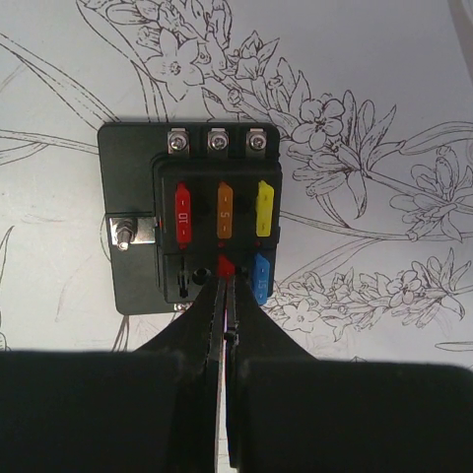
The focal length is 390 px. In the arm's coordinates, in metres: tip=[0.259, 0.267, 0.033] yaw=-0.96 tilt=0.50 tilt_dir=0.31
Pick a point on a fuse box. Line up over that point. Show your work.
Fuse box: pixel (134, 247)
Going straight down, the gripper lands at: (206, 252)
Error right in the picture ≈ -0.031 m
Error up in the picture ≈ 0.007 m
Picture right, in the arm's axes = (cos(yaw), sin(yaw)) = (cos(-0.96), sin(-0.96)) = (0.574, -0.819)
Picture up, in the arm's axes = (-sin(yaw), cos(yaw)) = (0.819, 0.574)
Move = error right × picture right + error up × picture up = -0.031 × (0.574, -0.819) + 0.007 × (0.819, 0.574) = (-0.012, 0.029) m
Goal = tip + move = (0.259, 0.267) + (-0.012, 0.029) = (0.247, 0.296) m
Length of the move = √((-0.012)² + 0.029²) = 0.031 m
Lined up to begin with (within 0.02 m)? 0.031 ≥ 0.02, so no
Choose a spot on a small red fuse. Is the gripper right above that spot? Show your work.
Small red fuse: pixel (226, 264)
Going straight down, the gripper lands at: (206, 252)
Error right in the picture ≈ 0.005 m
Error up in the picture ≈ 0.006 m (as if seen from straight overhead; perspective puts the point's pixel below the landing spot)
Picture right, in the arm's axes = (cos(yaw), sin(yaw)) = (cos(-0.96), sin(-0.96)) = (0.574, -0.819)
Picture up, in the arm's axes = (-sin(yaw), cos(yaw)) = (0.819, 0.574)
Move = error right × picture right + error up × picture up = 0.005 × (0.574, -0.819) + 0.006 × (0.819, 0.574) = (0.008, -0.001) m
Goal = tip + move = (0.259, 0.267) + (0.008, -0.001) = (0.267, 0.266) m
Length of the move = √(0.008² + (-0.001)²) = 0.008 m
Lined up (within 0.02 m)? 0.008 < 0.02, so yes
